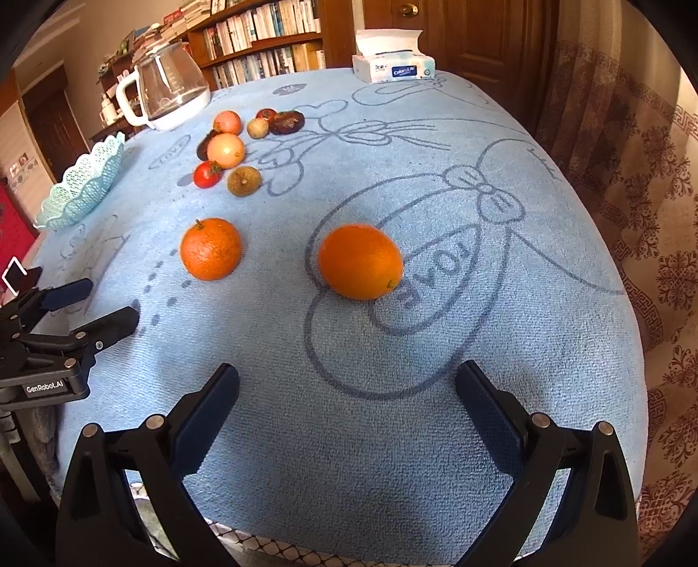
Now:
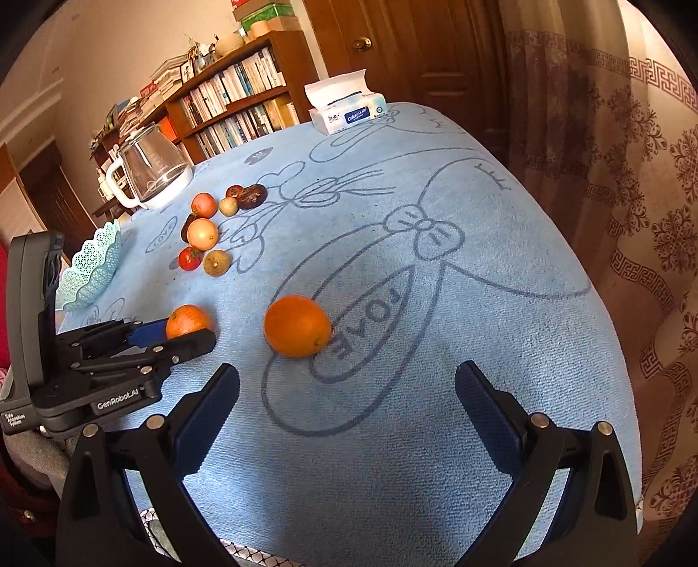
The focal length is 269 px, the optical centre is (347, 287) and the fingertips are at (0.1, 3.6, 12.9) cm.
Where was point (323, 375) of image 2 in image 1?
[387, 325]
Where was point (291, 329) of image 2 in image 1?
[355, 262]
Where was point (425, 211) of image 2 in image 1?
[485, 176]
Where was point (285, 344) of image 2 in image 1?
[344, 280]
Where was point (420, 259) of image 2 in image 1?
[485, 220]
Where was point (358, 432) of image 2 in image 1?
[429, 398]
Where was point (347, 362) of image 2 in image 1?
[417, 314]
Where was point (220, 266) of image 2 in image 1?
[249, 184]
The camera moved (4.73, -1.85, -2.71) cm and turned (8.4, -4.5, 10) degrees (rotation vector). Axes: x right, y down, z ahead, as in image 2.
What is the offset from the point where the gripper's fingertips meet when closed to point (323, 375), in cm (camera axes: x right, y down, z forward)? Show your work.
Match in image 1: (387, 325)
Lens distortion: small
With the camera's turn undone = (387, 325) rotated by (-8.4, 4.5, -10) degrees = (420, 357)
Shift in x = 420 - 323 = 97 px
Pixels from centre = 420 - 347 = 73 px
Depth = (focal length × move right - pixels from centre × move ahead) / shift = (269 × 4.73 - 73 × (-2.71)) / 97 = (1272.37 - (-197.83)) / 97 = 1470.2 / 97 = 15.2 cm
Right of the camera ≈ -1.4 cm
Down from the camera ≈ 5.2 cm
From the fingertips = (right, down, depth) - fingertips = (-1.4, 5.2, 15.2) - (0.1, 3.6, 12.9) = (-1.5, 1.6, 2.3) cm
Between the fingers? no
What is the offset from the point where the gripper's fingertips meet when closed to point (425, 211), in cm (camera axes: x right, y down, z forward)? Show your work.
Match in image 1: (485, 176)
Lens distortion: too large to triangulate
Depth by eye ≈ 22.2 cm
Right of the camera ≈ 6.9 cm
Down from the camera ≈ -6.6 cm
From the fingertips = (right, down, depth) - fingertips = (6.9, -6.6, 22.2) - (0.1, 3.6, 12.9) = (6.8, -10.2, 9.3) cm
Between the fingers? no
